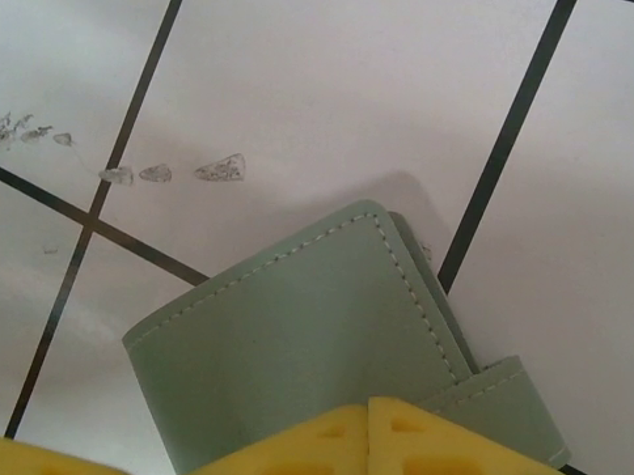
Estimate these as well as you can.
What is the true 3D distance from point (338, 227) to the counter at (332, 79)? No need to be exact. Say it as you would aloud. Forty-two millimetres.
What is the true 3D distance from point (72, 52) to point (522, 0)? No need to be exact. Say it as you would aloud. One hundred twenty-nine millimetres.
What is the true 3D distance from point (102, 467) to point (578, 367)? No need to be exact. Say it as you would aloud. Ninety-three millimetres.
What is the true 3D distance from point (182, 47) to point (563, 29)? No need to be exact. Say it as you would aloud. Ninety-nine millimetres.
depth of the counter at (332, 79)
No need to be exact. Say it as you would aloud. One hundred twenty-nine millimetres.
